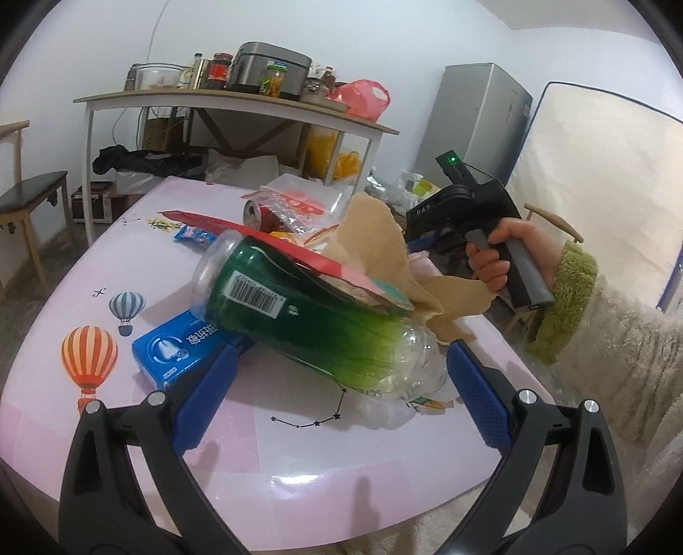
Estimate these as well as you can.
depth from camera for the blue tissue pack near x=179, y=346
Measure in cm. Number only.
15.0

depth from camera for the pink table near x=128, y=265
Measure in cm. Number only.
23.9

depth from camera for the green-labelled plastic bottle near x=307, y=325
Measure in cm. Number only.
15.7

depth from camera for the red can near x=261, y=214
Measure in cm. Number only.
35.3

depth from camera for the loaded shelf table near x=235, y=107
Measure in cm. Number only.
64.7

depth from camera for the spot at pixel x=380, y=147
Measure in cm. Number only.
207.2

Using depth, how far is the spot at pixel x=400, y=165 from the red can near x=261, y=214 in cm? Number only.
215.0

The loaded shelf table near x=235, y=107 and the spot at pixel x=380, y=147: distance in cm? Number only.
166.5

